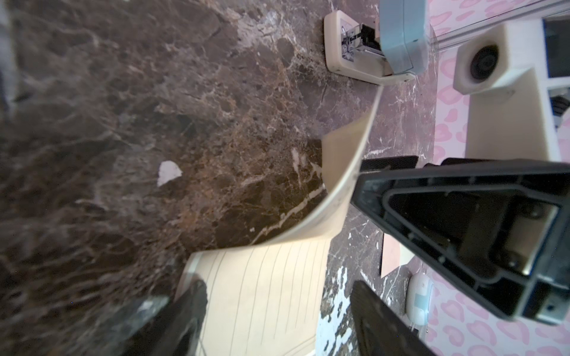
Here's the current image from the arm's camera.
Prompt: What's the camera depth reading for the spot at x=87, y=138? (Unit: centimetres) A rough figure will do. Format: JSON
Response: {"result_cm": 7}

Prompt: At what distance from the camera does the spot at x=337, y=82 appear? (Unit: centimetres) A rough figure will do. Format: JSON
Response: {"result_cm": 18}

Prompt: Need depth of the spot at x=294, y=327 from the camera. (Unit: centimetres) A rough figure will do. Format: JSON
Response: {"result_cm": 15}

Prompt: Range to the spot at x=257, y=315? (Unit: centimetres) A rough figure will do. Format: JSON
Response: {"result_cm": 12}

